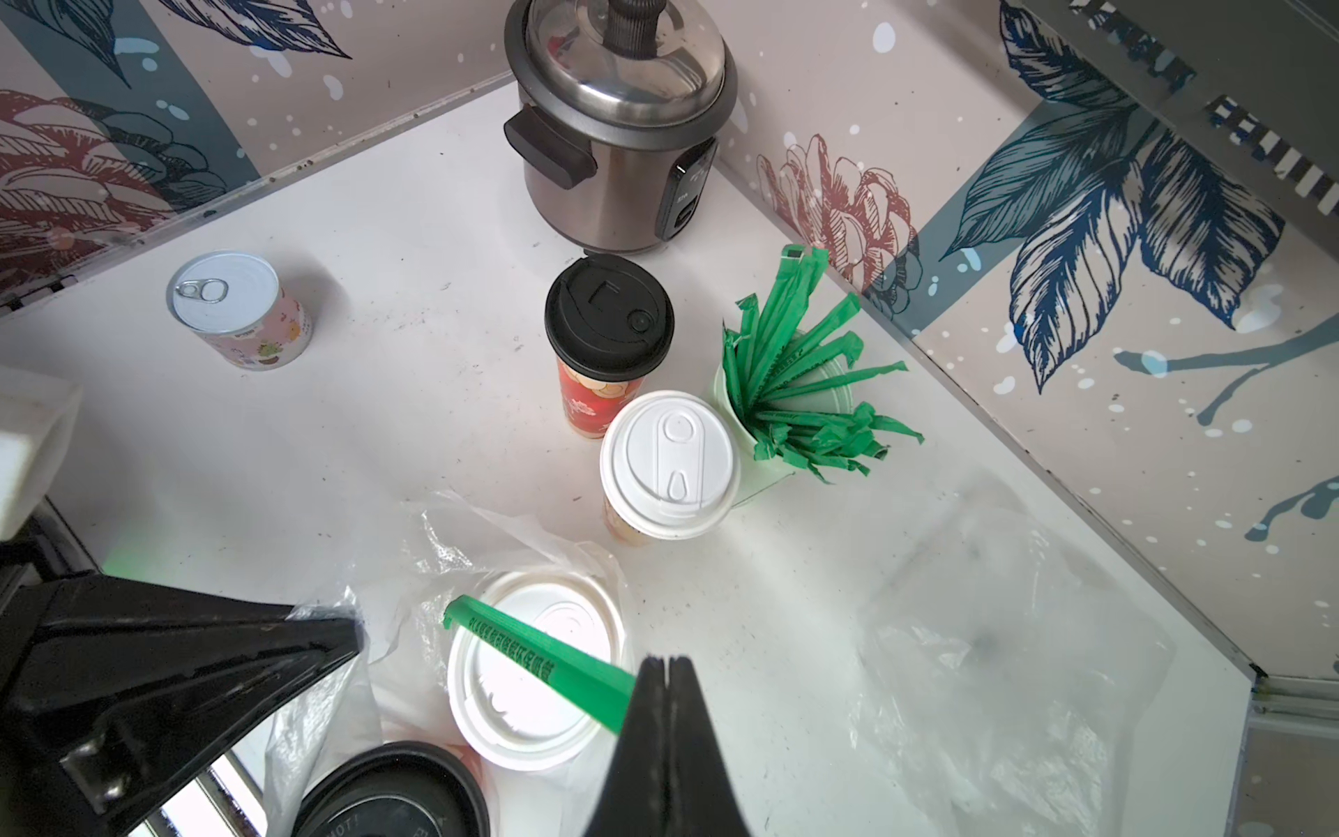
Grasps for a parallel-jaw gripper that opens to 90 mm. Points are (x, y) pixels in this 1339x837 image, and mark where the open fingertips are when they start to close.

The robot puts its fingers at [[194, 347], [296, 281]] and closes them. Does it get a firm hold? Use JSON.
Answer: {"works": true}

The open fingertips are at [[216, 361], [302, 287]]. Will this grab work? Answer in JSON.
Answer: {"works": true}

